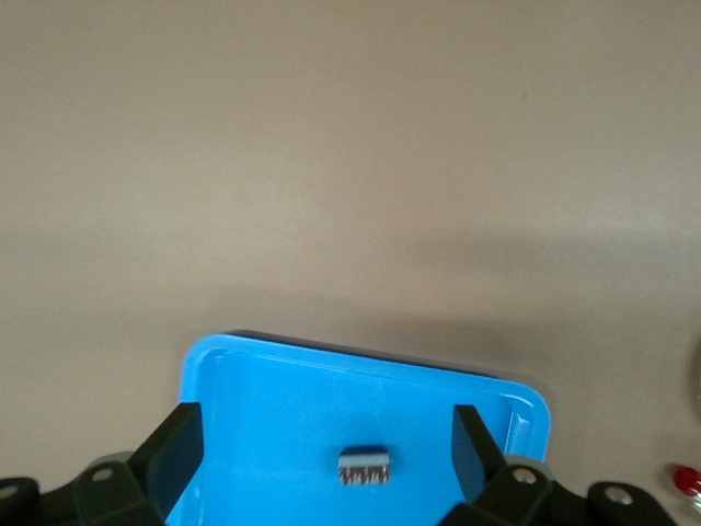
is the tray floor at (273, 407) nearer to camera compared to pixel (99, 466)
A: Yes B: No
B
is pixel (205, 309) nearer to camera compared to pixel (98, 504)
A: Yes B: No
B
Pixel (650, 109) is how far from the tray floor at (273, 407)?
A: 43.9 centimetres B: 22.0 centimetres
A
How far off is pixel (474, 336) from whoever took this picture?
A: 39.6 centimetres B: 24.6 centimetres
A
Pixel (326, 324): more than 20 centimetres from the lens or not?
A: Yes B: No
A
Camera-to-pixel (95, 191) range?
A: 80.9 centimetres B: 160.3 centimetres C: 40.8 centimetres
C
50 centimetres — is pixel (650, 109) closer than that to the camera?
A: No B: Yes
B
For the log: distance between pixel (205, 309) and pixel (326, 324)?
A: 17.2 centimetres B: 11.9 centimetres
B
